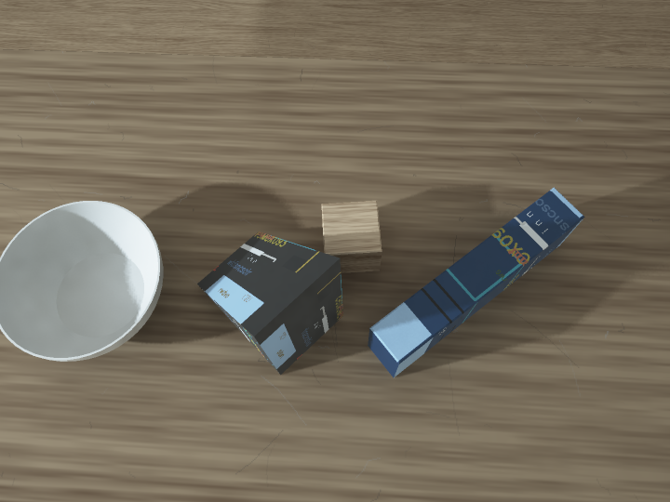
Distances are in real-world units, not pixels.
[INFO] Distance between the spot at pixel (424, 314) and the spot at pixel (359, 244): 5.1 centimetres
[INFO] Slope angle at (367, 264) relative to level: 90°
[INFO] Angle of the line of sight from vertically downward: 22°
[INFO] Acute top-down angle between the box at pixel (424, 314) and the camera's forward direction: 57°
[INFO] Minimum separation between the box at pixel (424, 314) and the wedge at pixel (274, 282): 2.1 centimetres
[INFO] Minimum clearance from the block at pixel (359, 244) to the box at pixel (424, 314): 2.9 centimetres
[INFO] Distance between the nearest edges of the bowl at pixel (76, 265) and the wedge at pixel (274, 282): 2.1 centimetres
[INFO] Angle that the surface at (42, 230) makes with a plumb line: 15°
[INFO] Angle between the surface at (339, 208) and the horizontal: 1°
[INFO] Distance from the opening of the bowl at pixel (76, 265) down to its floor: 3.0 centimetres
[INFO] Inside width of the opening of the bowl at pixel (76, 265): 8.3 centimetres
